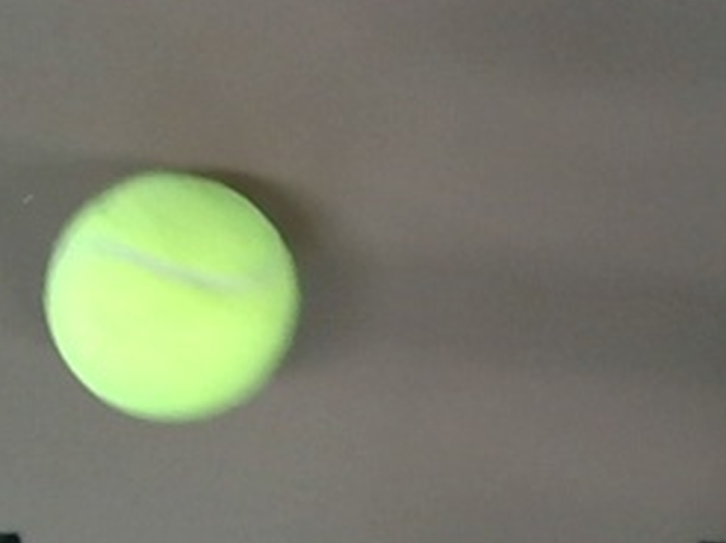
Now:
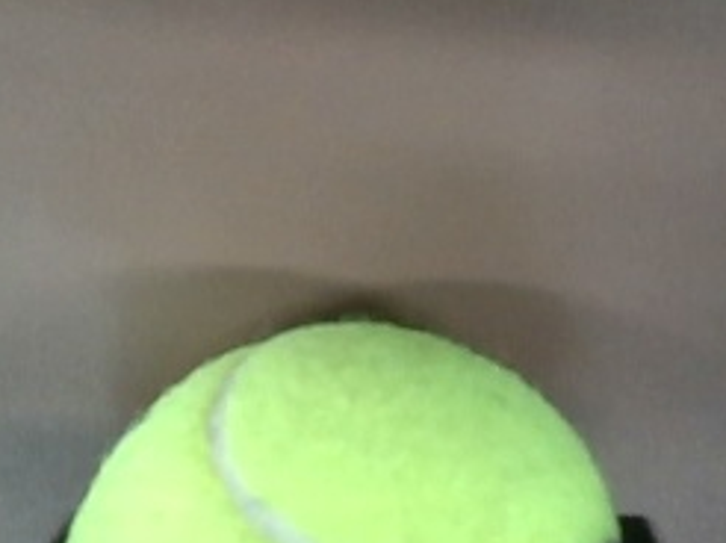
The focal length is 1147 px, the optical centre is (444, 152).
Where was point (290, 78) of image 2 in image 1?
[578, 252]
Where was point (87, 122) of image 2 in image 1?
[505, 265]
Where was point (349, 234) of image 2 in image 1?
[592, 309]
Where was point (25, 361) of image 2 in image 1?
[464, 355]
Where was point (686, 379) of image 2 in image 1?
[718, 374]
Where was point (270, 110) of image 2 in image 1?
[569, 263]
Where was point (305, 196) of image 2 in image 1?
[578, 294]
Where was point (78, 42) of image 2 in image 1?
[507, 237]
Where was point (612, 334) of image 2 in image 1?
[689, 354]
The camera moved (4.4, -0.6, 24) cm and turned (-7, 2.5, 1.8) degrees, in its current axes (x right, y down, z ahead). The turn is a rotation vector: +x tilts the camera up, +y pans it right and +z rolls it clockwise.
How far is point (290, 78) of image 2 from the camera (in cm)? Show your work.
Same point in image 1: (578, 252)
Lens distortion: small
With the camera's turn undone = (578, 252) rotated by (7, -2.5, -1.8) degrees = (528, 108)
Parallax in x = 528 - 290 = 238 px
Pixels from centre = 528 - 444 = 84 px
Depth = (focal length * move right - pixels from centre * move ahead) / parallax = (1147 * 4.4 - 84 * 24) / 238 = (5046.8 - 2016) / 238 = 3030.8 / 238 = 12.7 cm
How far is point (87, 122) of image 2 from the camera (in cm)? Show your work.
Same point in image 1: (505, 265)
Lens distortion: small
With the camera's turn undone = (505, 265) rotated by (7, -2.5, -1.8) degrees = (456, 123)
Parallax in x = 456 - 87 = 369 px
Pixels from centre = 456 - 444 = 12 px
Depth = (focal length * move right - pixels from centre * move ahead) / parallax = (1147 * 4.4 - 12 * 24) / 369 = (5046.8 - 288) / 369 = 4758.8 / 369 = 12.9 cm
